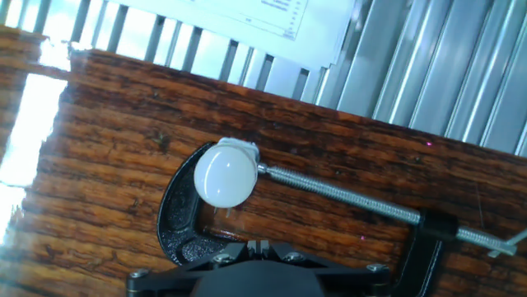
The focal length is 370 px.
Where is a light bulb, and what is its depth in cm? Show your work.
Pixel: (222, 175)
Edges: (194, 170), (257, 175)
Span in the image = √((257 − 194)² + (175 − 170)²) = 63 px
Real span ≈ 4.8 cm
Depth = focal length × real span / span in the image = 370 × 4.8 / 63 = 28.2 cm
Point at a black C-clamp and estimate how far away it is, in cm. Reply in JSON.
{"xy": [177, 227], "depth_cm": 38.7}
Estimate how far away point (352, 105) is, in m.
0.39
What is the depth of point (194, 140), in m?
0.39
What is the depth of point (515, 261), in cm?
40.0
